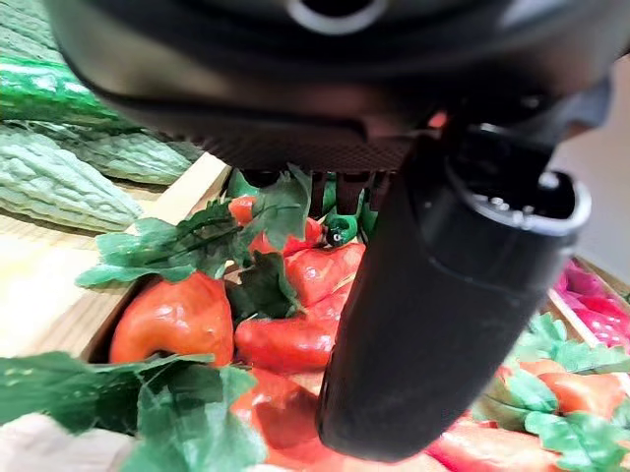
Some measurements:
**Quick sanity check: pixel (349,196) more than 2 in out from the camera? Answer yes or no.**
Yes

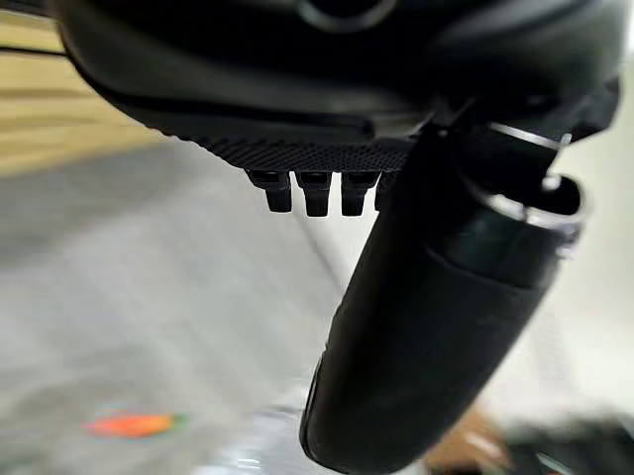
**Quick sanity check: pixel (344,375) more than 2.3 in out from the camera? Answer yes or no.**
Yes

